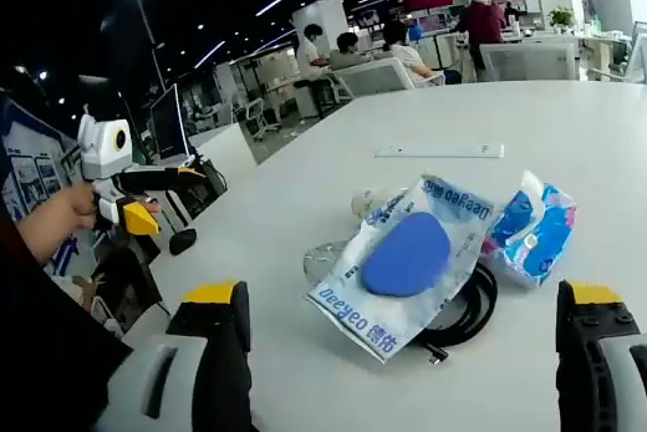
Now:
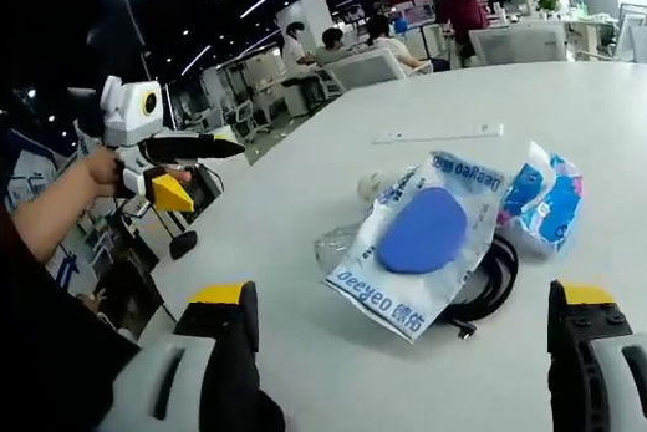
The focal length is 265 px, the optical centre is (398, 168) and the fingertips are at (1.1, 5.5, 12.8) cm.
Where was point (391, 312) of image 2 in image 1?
[366, 332]
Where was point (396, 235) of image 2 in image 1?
[380, 257]
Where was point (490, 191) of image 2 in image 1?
[478, 219]
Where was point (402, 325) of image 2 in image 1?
[375, 345]
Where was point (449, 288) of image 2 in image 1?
[425, 314]
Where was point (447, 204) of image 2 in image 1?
[432, 230]
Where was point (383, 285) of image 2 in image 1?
[362, 306]
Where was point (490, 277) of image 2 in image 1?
[469, 304]
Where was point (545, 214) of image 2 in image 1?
[532, 246]
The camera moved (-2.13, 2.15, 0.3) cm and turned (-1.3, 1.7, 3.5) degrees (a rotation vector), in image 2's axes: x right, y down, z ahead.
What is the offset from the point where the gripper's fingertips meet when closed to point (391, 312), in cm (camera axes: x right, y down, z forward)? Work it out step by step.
Match in image 1: (366, 332)
Lens distortion: too large to triangulate
Depth ~ 21.9 cm
Right of the camera ~ -0.6 cm
Down from the camera ~ 13.3 cm
From the fingertips = (right, down, depth) - fingertips = (-0.6, 13.3, 21.9) - (1.1, 5.5, 12.8) = (-1.7, 7.8, 9.1) cm
Between the fingers? no
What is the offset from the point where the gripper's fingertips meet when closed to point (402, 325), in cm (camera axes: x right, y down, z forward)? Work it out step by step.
Match in image 1: (375, 345)
Lens distortion: too large to triangulate
Depth ~ 21.1 cm
Right of the camera ~ 0.4 cm
Down from the camera ~ 14.3 cm
From the fingertips = (right, down, depth) - fingertips = (0.4, 14.3, 21.1) - (1.1, 5.5, 12.8) = (-0.7, 8.8, 8.3) cm
Between the fingers? no
